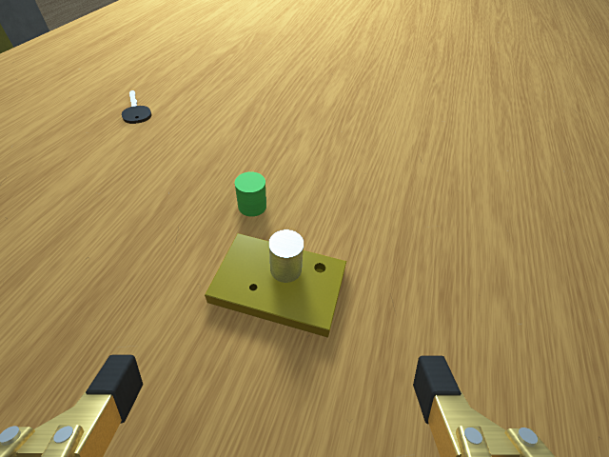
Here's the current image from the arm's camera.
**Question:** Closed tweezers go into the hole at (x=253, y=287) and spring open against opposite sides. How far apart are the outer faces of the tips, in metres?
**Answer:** 0.005

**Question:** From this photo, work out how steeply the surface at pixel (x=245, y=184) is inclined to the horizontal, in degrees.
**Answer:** 0

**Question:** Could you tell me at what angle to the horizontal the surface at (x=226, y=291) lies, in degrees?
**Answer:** 0

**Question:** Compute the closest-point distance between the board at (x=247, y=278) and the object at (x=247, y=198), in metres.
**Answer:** 0.026

